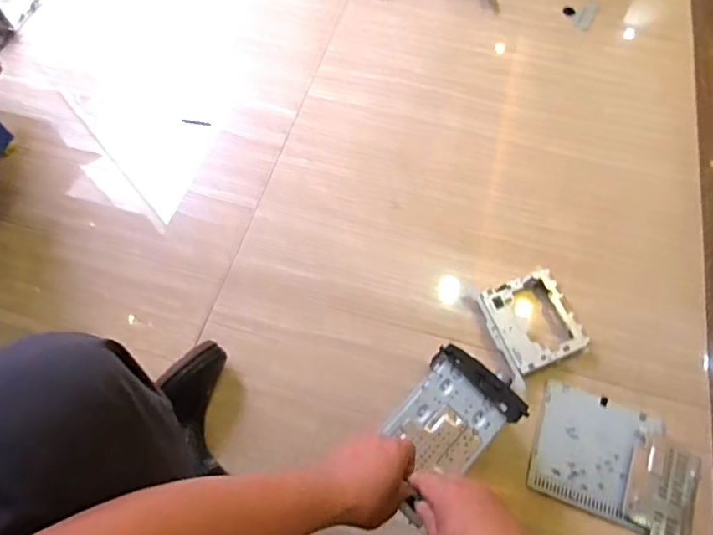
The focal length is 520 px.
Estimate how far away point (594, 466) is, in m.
0.77
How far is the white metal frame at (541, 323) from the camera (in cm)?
85.0
